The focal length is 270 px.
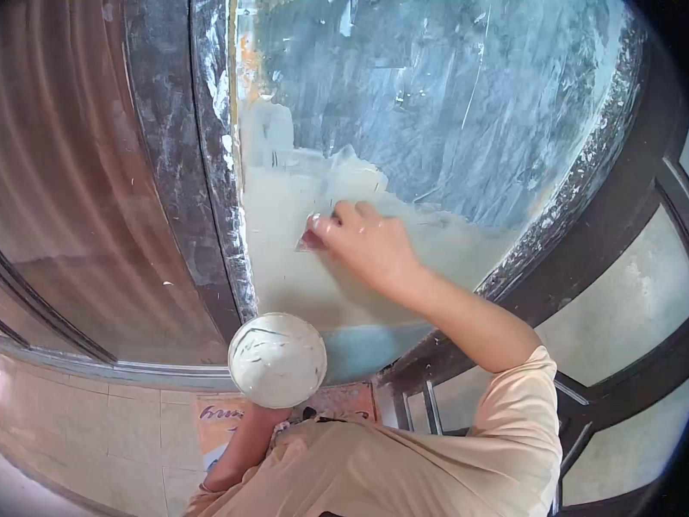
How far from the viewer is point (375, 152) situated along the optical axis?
298mm

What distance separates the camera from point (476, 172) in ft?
1.139

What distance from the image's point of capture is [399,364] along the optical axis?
117.4cm

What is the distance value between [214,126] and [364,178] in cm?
19.0

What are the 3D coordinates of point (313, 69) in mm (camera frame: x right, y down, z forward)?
(-24, -180, 203)

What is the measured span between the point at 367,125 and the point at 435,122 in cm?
8.5

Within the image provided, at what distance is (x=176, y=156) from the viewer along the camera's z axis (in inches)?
9.66

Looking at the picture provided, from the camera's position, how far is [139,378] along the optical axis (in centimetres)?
93.7

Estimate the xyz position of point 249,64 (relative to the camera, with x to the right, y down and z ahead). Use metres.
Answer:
(-0.080, -0.181, 0.185)

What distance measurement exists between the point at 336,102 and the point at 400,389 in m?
1.350

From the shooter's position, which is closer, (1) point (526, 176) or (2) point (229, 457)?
(2) point (229, 457)

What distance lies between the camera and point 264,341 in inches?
15.33

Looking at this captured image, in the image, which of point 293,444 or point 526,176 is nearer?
point 293,444

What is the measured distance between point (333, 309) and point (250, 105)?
506mm

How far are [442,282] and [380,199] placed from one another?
14.0 cm

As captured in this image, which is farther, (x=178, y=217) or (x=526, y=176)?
(x=526, y=176)

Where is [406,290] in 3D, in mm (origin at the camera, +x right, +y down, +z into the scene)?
(73, 37, 302)

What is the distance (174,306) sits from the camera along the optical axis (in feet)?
3.063

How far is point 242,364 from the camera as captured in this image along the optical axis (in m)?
0.363

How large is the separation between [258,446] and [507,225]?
0.620 meters

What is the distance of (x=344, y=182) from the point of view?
325 millimetres
